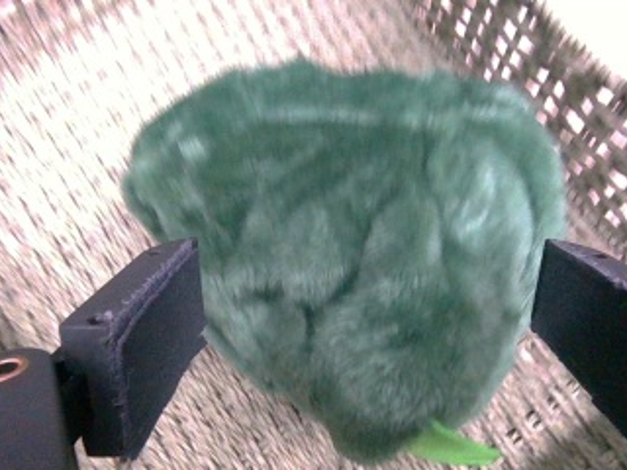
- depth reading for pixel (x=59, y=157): 22.1 centimetres
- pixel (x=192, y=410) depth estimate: 18.9 centimetres
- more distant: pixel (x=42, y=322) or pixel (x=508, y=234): pixel (x=42, y=322)
